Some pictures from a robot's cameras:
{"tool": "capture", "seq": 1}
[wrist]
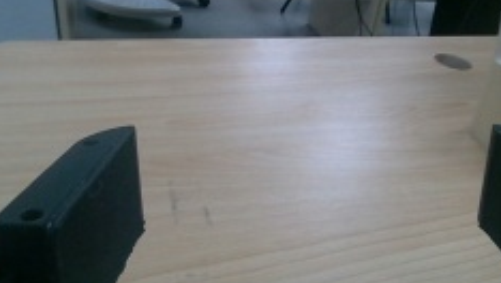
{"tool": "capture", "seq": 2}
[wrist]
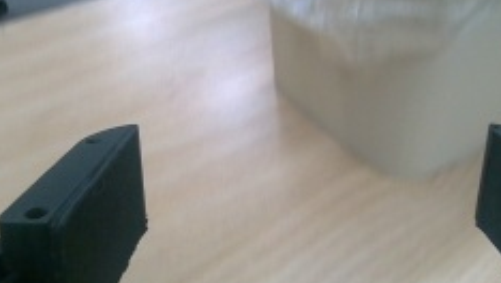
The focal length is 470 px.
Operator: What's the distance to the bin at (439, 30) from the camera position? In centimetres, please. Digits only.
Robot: 19.6
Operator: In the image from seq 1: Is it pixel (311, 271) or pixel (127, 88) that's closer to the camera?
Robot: pixel (311, 271)
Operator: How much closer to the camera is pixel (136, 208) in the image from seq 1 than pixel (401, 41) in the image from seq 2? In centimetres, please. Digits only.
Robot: 11.1
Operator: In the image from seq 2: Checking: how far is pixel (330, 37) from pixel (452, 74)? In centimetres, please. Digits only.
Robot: 6.1
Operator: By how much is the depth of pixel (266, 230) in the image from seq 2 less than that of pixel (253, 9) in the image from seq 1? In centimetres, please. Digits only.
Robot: 224.4
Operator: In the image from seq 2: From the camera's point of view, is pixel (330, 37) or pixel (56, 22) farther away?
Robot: pixel (56, 22)
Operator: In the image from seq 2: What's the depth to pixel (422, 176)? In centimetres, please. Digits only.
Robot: 26.2
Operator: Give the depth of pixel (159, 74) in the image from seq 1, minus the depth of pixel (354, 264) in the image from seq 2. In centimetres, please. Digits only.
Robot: 25.8
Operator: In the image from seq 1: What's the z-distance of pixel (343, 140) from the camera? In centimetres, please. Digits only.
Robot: 41.5
